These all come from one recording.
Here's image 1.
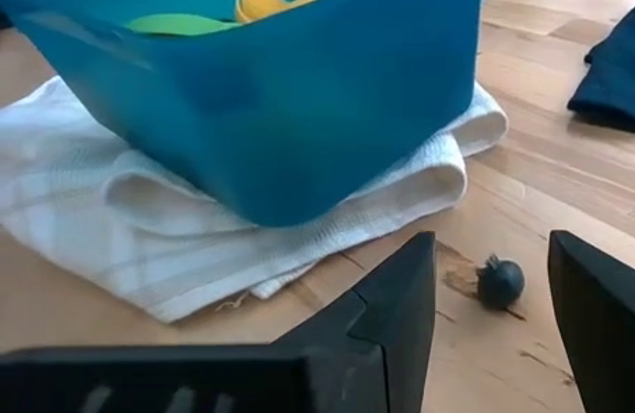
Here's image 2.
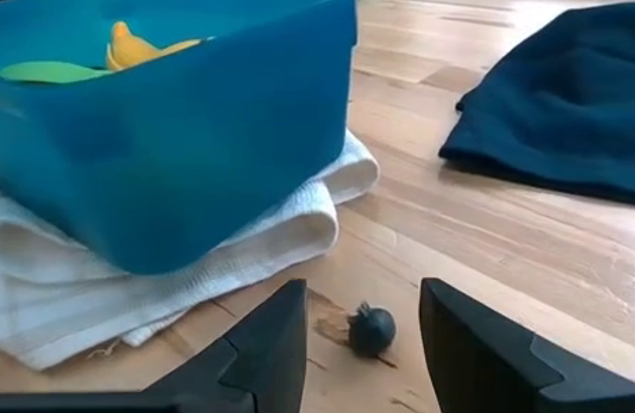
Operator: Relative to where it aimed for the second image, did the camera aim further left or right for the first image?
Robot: left
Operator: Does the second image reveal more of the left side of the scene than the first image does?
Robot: no
